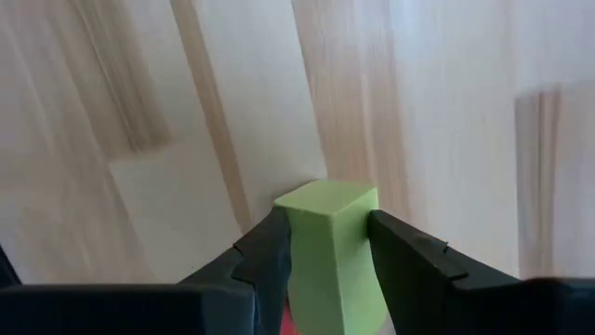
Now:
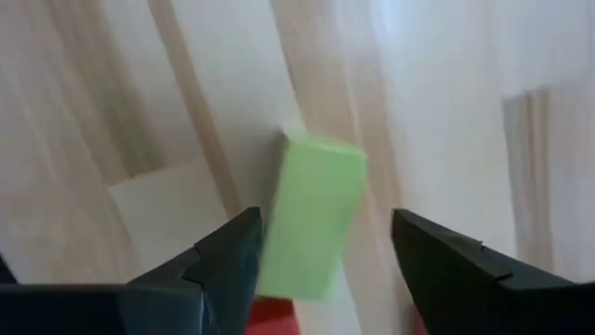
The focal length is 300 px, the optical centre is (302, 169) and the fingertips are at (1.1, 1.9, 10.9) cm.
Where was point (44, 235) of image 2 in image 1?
[40, 213]
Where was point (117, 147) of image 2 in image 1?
[119, 120]
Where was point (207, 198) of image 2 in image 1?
[211, 180]
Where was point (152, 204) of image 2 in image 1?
[153, 183]
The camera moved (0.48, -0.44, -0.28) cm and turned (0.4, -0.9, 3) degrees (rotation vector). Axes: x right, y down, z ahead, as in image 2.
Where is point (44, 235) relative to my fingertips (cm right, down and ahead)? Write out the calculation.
Match in image 1: (40, 213)
Lens distortion: small
Without the rotation = (40, 213) rotated by (-0.4, 0.9, -3) degrees = (51, 228)
Disparity in x = 51 - 44 = 7 px, too small to triangulate
Estimated depth ≈ 12.8 cm
Right of the camera ≈ -11.2 cm
Down from the camera ≈ 2.9 cm
Offset = (right, down, depth) - fingertips = (-11.2, 2.9, 12.8) - (1.1, 1.9, 10.9) = (-12.3, 1.0, 1.9) cm
Between the fingers? no
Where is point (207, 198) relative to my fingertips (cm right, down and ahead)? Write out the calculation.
Match in image 1: (211, 180)
Lens distortion: small, but the parallax is too slight for a reliable depth
Estimated depth ≈ 13.1 cm
Right of the camera = (x - centre x) * depth / focal length = (207 - 302) * 13.1 / 300 = -4.1 cm
Down from the camera = (y - centre y) * depth / focal length = (198 - 169) * 13.1 / 300 = 1.3 cm
Offset = (right, down, depth) - fingertips = (-4.1, 1.3, 13.1) - (1.1, 1.9, 10.9) = (-5.2, -0.6, 2.2) cm
Between the fingers? no
